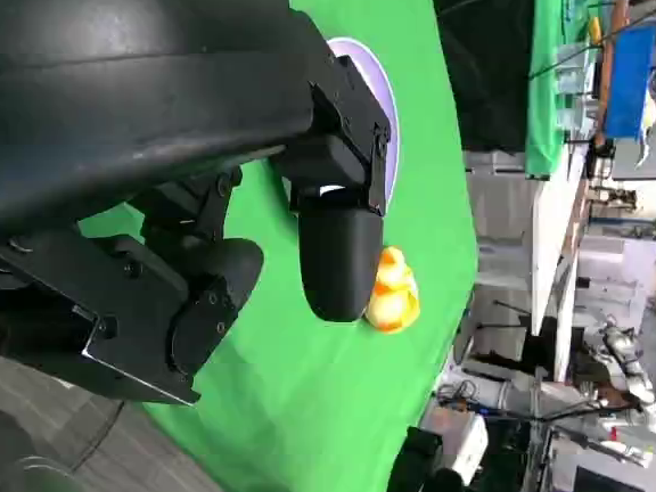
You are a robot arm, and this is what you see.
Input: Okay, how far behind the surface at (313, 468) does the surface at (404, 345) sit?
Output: about 18.3 cm
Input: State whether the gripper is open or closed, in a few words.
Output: The gripper is open.
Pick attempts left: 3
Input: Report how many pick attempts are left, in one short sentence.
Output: There are 3 pick attempts left.
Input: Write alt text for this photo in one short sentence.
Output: A black robot gripper reaches over a green-covered table in a cluttered workspace.
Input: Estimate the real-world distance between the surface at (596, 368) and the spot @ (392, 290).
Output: about 263.7 cm
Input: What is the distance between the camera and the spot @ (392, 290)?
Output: about 51.8 cm
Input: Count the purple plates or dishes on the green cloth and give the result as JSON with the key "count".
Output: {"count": 1}
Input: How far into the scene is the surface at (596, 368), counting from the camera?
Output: about 259.3 cm
